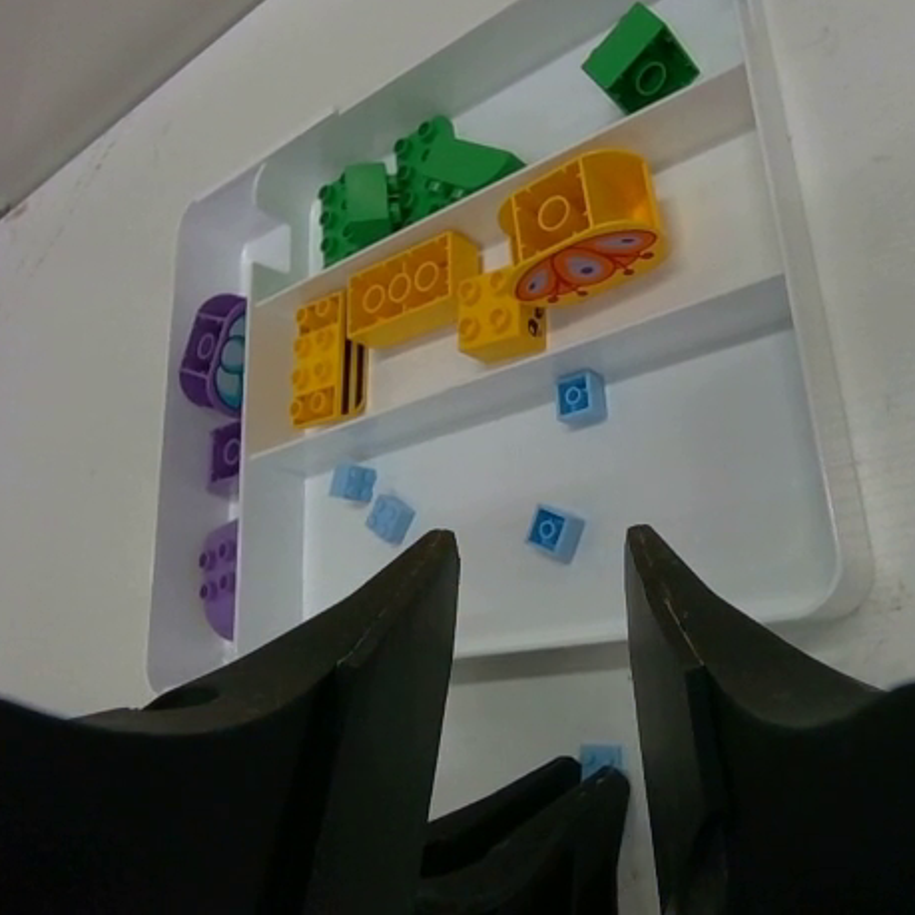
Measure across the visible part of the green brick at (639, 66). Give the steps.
Actual size ≈ 3.0 cm
Edges: (610, 95), (671, 35)
Apparent size = sqrt((671 - 610)^2 + (95 - 35)^2) = 86 px
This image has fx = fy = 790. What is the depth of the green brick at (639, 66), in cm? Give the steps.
Distance from the camera = focal length * actual size / apparent size = 790 * 3.0 / 86 = 27.6 cm
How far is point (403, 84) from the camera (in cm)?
36.3
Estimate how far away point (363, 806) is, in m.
0.082
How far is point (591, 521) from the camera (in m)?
0.293
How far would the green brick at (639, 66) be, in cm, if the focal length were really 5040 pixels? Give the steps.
Distance from the camera = focal length * actual size / apparent size = 5040 * 3.0 / 86 = 175.8 cm
